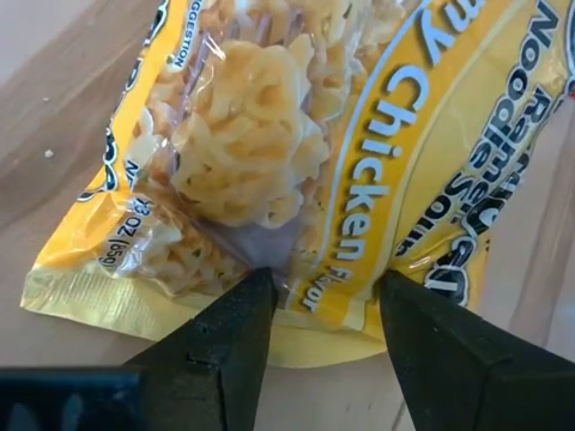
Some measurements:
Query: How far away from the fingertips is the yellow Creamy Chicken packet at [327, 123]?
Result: Estimated at 1.9 in.
